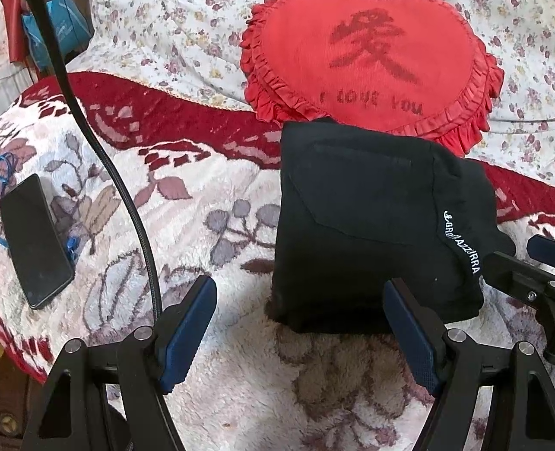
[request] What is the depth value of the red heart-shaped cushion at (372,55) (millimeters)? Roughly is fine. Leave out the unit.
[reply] 275
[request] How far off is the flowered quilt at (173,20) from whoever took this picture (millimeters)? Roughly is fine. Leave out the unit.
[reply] 410
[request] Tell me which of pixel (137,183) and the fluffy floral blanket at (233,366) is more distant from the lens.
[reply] pixel (137,183)
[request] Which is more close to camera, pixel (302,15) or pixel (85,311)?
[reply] pixel (85,311)
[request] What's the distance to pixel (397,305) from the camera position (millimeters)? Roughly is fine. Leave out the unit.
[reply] 94
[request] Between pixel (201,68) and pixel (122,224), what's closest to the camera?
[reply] pixel (122,224)
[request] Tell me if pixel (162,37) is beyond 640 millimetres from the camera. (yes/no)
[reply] no
